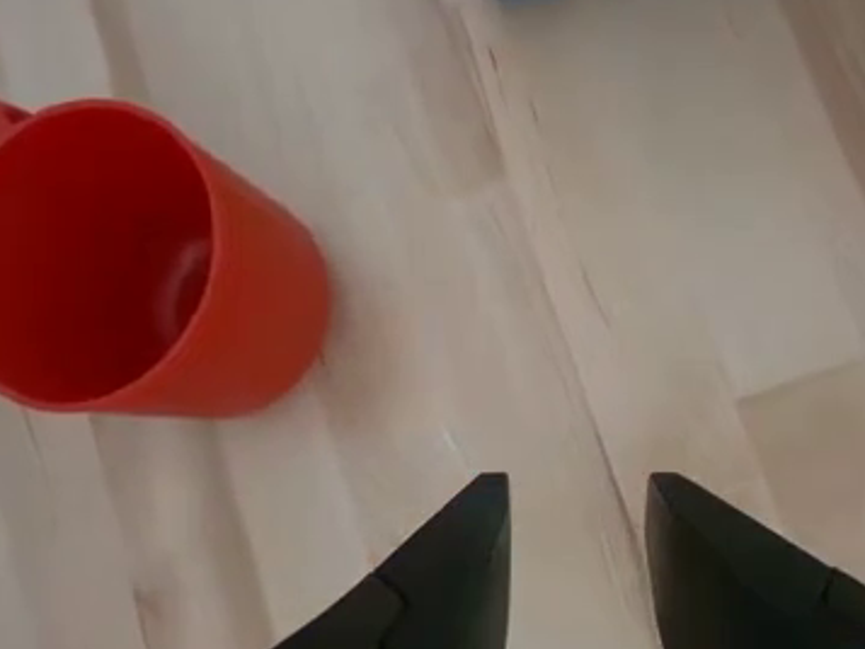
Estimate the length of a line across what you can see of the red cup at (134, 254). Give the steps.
Real size ≈ 8.2 cm
Edge pixels: (129, 413), (140, 110)
Apparent size = √((140 − 129)² + (413 − 110)²) = 303 px
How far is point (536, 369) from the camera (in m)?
0.28
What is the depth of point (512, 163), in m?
0.29
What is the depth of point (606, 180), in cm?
28.2
